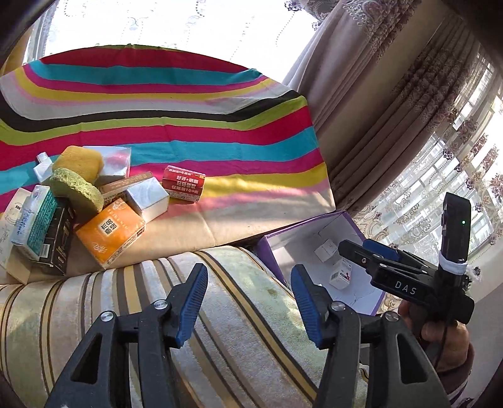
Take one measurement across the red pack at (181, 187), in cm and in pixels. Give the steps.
True size ≈ 4.2 cm
Edge pixels: (178, 199), (186, 169)
Size in pixels = √((186 - 178)² + (199 - 169)²) = 31 px
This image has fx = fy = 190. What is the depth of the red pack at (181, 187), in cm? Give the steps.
Distance from the camera = focal length · true size / size in pixels = 190 · 4.2 / 31 = 25.7 cm
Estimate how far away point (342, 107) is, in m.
0.632
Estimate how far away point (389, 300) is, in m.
0.913
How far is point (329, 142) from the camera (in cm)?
84.0
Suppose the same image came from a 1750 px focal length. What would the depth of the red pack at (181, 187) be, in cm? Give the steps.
Distance from the camera = focal length · true size / size in pixels = 1750 · 4.2 / 31 = 237.1 cm
